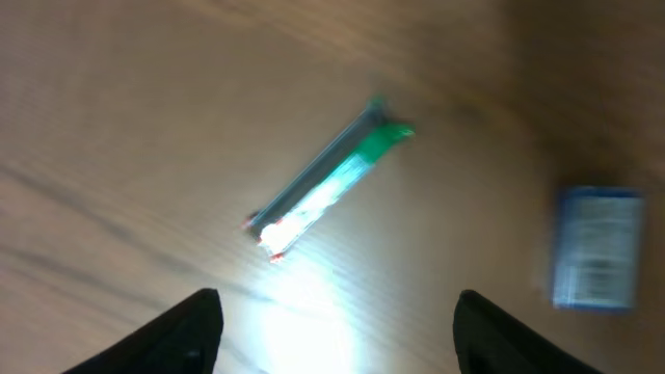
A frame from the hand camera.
Q: What depth would a depth sensor at the camera report for the spot at pixel <273, 159>?
A: 10.0 inches
Q: Camera-to-spot at pixel <294, 273> range?
A: 10.2 inches
Q: In this picture, how far from the camera is the spot at pixel <262, 281>?
A: 10.3 inches
Q: Which of the two, the spot at pixel <107, 221> or the spot at pixel <612, 23>, is further from the camera?
A: the spot at pixel <107, 221>
Q: Depth to the spot at pixel <612, 148>, please.
A: 8.7 inches
Q: Camera-to-spot at pixel <586, 316> range?
A: 9.1 inches
